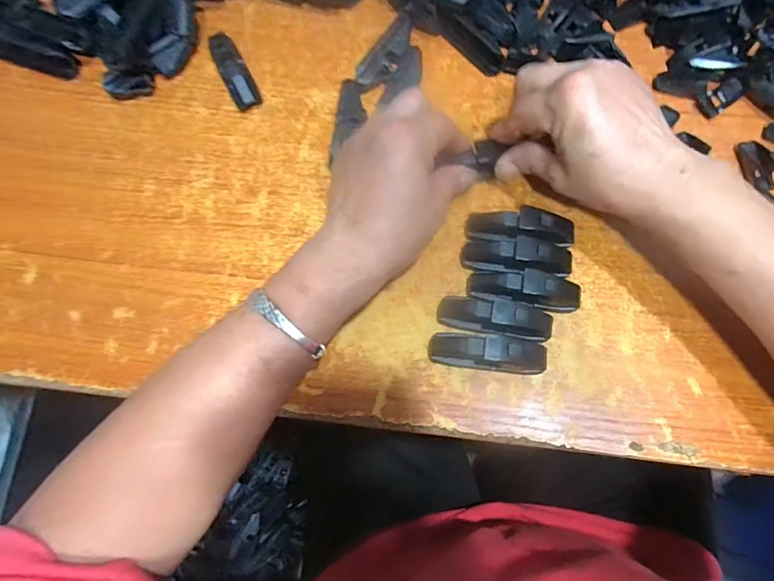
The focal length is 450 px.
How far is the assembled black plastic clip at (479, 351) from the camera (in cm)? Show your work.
Edge pixels: (428, 345), (547, 359)
Physical size ≈ 7.7 cm
Apparent size = sqrt((547 - 428)^2 + (359 - 345)^2) = 120 px
Depth = focal length * physical size / apparent size = 450 * 7.7 / 120 = 28.9 cm
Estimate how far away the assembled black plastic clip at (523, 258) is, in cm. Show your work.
Edge pixels: (461, 250), (572, 258)
Physical size ≈ 7.6 cm
Apparent size = sqrt((572 - 461)^2 + (258 - 250)^2) = 111 px
Depth = focal length * physical size / apparent size = 450 * 7.6 / 111 = 30.8 cm
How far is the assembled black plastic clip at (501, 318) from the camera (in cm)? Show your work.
Edge pixels: (437, 309), (552, 325)
Physical size ≈ 7.6 cm
Apparent size = sqrt((552 - 437)^2 + (325 - 309)^2) = 116 px
Depth = focal length * physical size / apparent size = 450 * 7.6 / 116 = 29.5 cm
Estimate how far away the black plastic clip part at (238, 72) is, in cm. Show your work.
Edge pixels: (214, 34), (252, 109)
Physical size ≈ 6.6 cm
Apparent size = sqrt((252 - 214)^2 + (109 - 34)^2) = 84 px
Depth = focal length * physical size / apparent size = 450 * 6.6 / 84 = 35.4 cm
